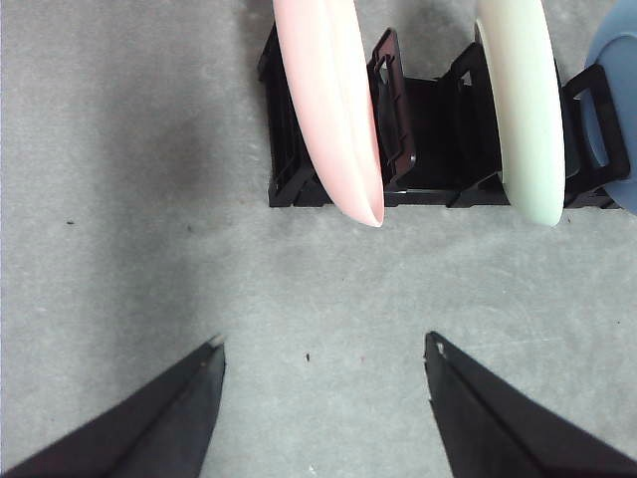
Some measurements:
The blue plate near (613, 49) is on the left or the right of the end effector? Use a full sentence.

To grasp the blue plate near (613, 49), the jaws have to slide right.

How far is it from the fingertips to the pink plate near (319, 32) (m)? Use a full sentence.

The gap between the jaw tips and the pink plate near (319, 32) is about 0.164 metres.

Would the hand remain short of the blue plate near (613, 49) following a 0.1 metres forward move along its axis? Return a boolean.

True

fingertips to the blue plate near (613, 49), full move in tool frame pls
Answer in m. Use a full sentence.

The hand-frame displacement from the fingertips to the blue plate near (613, 49) is 0.244 metres to the right, 0.088 metres up and 0.313 metres forward.

